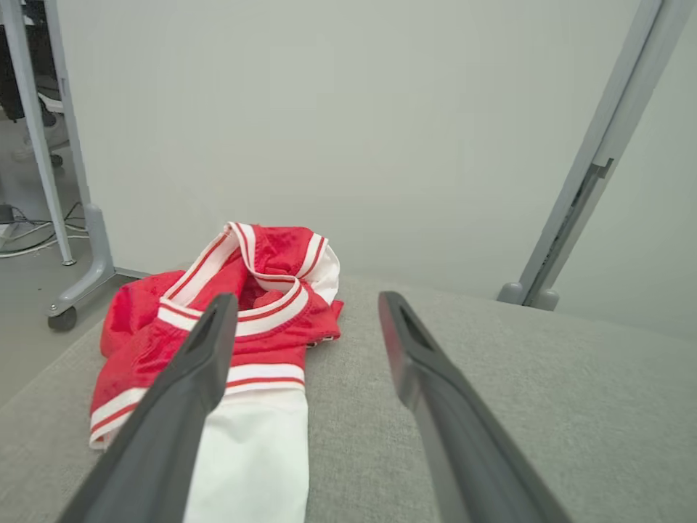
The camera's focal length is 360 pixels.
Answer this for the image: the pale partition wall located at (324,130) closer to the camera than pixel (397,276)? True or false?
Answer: True.
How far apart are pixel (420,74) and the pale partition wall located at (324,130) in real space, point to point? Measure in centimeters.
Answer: Around 18.8 centimeters.
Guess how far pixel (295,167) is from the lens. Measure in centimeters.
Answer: Around 71.1 centimeters.
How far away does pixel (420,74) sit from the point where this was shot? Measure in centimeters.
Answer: Around 61.6 centimeters.
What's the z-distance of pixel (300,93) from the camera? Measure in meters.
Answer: Around 0.648 meters.
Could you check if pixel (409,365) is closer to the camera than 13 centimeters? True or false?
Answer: True.
